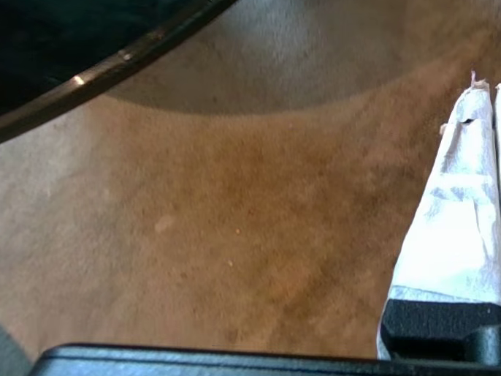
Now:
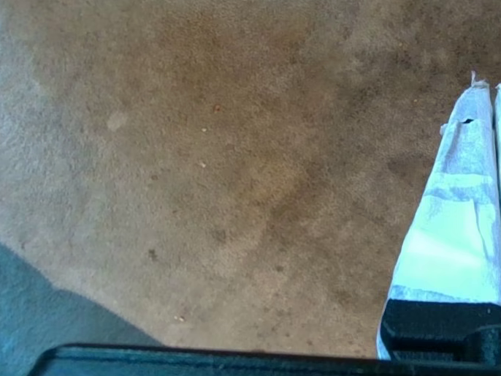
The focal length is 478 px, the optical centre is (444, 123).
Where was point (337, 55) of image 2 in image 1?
[356, 169]
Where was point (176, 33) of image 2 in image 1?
[231, 151]
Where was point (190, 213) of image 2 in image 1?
[208, 312]
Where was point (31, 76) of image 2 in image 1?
[104, 185]
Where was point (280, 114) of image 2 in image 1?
[304, 217]
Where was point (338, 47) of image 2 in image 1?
[358, 163]
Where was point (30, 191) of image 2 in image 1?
[67, 290]
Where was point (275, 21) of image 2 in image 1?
[310, 142]
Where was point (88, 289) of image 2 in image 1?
out of view
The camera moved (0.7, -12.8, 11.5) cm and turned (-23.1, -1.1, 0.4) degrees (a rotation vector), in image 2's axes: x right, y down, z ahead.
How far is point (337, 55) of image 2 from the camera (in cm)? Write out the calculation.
In image 1: (356, 169)
Lens distortion: small
Corrected for the turn = (356, 169) rotated by (23.1, 1.1, -0.4) degrees = (362, -28)
Shift in y = -28 - 55 = -83 px
Pixels from centre = -28 - 123 = -151 px
Depth = (focal length × move down - pixels from centre × move ahead) / shift = (478 × (-12.8) - (-151) × 11.5) / (-83) = (-6118.4 - (-1736.5)) / (-83) = -4381.9 / (-83) = 52.8 cm
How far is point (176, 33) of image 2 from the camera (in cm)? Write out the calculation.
In image 1: (231, 151)
Lens distortion: small
Corrected for the turn = (231, 151) rotated by (23.1, 1.1, -0.4) degrees = (229, -46)
Shift in y = -46 - 33 = -79 px
Pixels from centre = -46 - 123 = -169 px
Depth = (focal length × move down - pixels from centre × move ahead) / shift = (478 × (-12.8) - (-169) × 11.5) / (-79) = (-6118.4 - (-1943.5)) / (-79) = -4174.9 / (-79) = 52.8 cm
